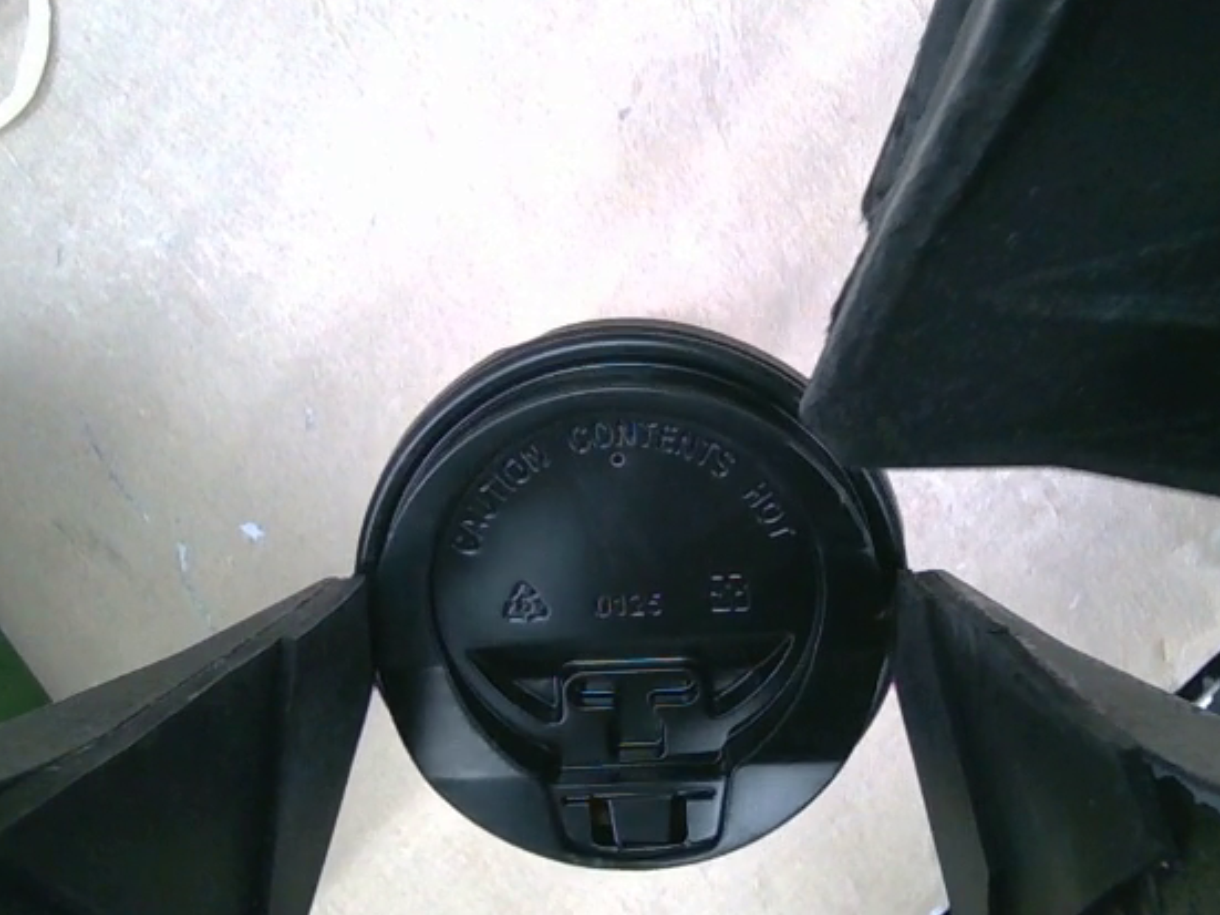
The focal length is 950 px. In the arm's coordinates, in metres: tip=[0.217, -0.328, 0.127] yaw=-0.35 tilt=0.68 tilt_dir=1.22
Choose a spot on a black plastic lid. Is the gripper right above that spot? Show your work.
Black plastic lid: pixel (629, 554)
Going straight down, the gripper lands at: (637, 592)
Error right in the picture ≈ -0.001 m
Error up in the picture ≈ 0.008 m
Picture right, in the arm's axes = (cos(yaw), sin(yaw)) = (cos(-0.35), sin(-0.35)) = (0.939, -0.343)
Picture up, in the arm's axes = (-sin(yaw), cos(yaw)) = (0.343, 0.939)
Move = error right × picture right + error up × picture up = -0.001 × (0.939, -0.343) + 0.008 × (0.343, 0.939) = (0.002, 0.008) m
New position = tip + move = (0.217, -0.328) + (0.002, 0.008) = (0.219, -0.320) m
Distance to move = √(0.002² + 0.008²) = 0.008 m
Lined up (within 0.02 m)? 0.008 < 0.02, so yes
